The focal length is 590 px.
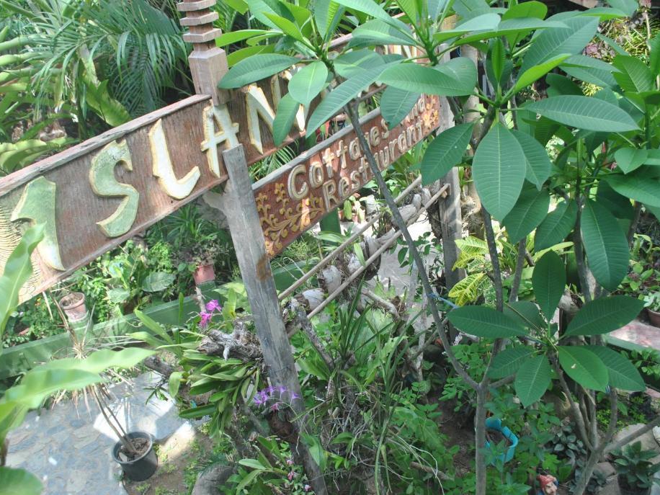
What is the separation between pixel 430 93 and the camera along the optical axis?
1273 millimetres

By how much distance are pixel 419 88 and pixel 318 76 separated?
323mm

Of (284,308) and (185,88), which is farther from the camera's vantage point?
(185,88)

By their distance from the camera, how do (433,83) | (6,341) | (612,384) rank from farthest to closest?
1. (6,341)
2. (612,384)
3. (433,83)

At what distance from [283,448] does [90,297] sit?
3047mm

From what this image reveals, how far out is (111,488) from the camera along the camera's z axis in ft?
11.6

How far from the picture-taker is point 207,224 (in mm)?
5332

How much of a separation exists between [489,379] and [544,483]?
1200 mm

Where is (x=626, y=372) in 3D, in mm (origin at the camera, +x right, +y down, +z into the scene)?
(791, 335, 1590)

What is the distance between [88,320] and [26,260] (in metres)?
3.77

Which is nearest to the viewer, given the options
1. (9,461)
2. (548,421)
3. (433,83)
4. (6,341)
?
(433,83)

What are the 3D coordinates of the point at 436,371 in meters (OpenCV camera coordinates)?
(0.63, 0.73, 3.51)

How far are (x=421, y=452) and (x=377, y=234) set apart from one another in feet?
3.68

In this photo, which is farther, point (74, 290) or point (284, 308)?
point (74, 290)

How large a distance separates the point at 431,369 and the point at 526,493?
3.54ft

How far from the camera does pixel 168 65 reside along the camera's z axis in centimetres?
452

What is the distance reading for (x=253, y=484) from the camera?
7.83 ft

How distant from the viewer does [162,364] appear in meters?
2.24

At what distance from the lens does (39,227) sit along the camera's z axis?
1.18m

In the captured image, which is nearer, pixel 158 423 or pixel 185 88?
pixel 158 423

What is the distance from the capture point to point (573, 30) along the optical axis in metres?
1.44

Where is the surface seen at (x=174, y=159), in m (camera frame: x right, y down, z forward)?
(-0.46, -0.26, 1.71)

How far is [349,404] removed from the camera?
253cm
